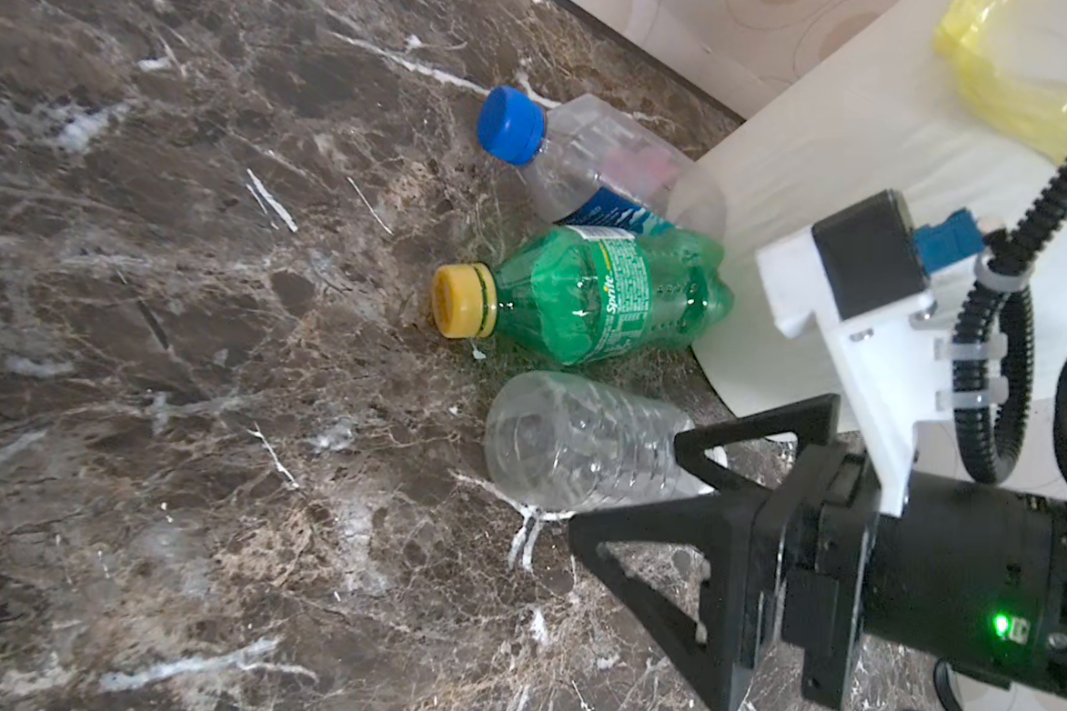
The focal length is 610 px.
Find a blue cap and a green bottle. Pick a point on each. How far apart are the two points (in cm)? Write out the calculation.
Blue cap: at (512, 119), depth ≈ 29.0 cm
Green bottle: at (597, 294), depth ≈ 28.0 cm
Gap across the image ≈ 8.9 cm
Depth gap = 29.0 - 28.0 = 1.0 cm
Total distance = √(gap across the image² + depth gap²) = √(8.9² + 1.0²) = 9.0 cm
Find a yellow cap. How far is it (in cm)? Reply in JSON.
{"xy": [464, 290], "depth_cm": 25.9}
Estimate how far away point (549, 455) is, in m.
0.276
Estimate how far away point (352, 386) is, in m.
0.246
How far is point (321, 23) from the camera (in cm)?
27.7
